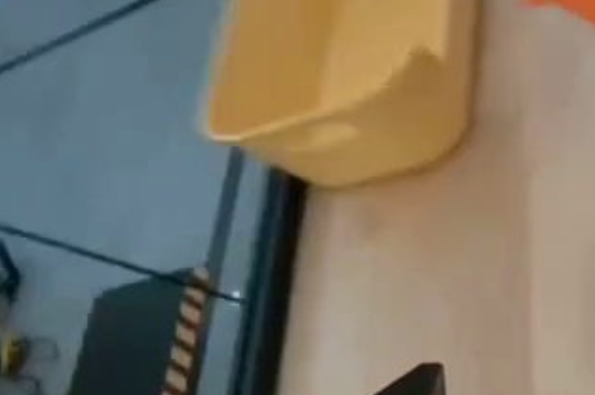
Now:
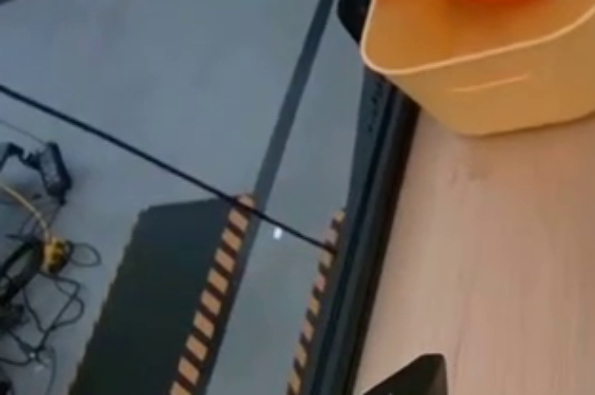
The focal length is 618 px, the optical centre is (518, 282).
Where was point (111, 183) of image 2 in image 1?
[62, 272]
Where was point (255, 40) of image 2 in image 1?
[191, 110]
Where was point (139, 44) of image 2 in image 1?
[76, 128]
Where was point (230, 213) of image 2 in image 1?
[186, 286]
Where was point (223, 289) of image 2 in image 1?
[187, 365]
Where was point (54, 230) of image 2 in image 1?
[7, 329]
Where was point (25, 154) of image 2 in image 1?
out of view
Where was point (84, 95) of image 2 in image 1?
[25, 187]
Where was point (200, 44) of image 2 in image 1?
[137, 121]
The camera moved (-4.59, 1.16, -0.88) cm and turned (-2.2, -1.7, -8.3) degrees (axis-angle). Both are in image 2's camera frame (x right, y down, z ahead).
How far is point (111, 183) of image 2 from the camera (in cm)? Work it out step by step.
Same point in image 1: (62, 272)
Lens distortion: too large to triangulate
Depth by eye ≈ 209.2 cm
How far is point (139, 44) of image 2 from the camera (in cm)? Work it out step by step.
Same point in image 1: (76, 128)
Lens distortion: too large to triangulate
Depth by eye ≈ 241.0 cm
